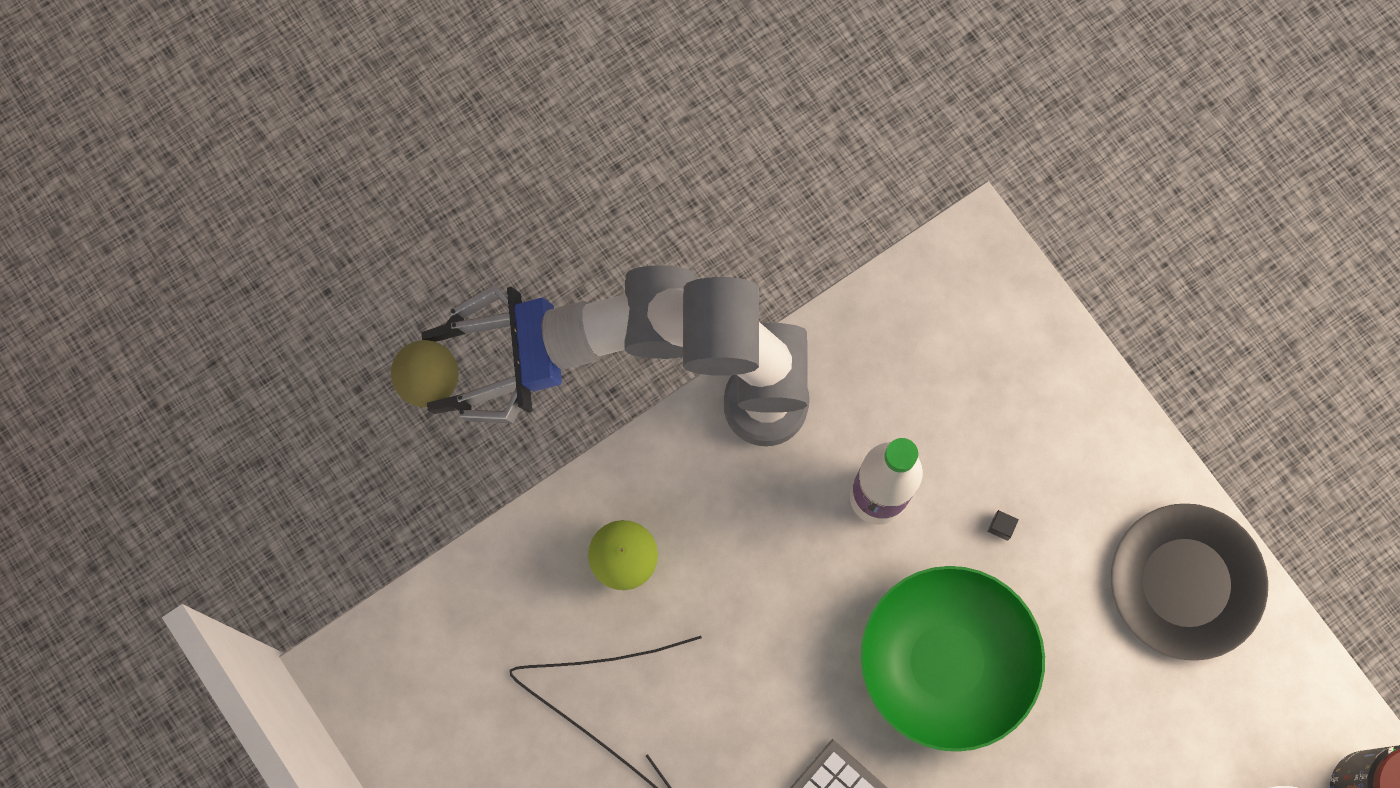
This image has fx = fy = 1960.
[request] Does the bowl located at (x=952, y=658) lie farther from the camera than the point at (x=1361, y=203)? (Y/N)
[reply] N
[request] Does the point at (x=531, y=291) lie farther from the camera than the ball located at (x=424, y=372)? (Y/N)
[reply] Y
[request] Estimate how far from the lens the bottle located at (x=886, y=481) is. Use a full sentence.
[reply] The depth of the bottle located at (x=886, y=481) is 1.88 meters.
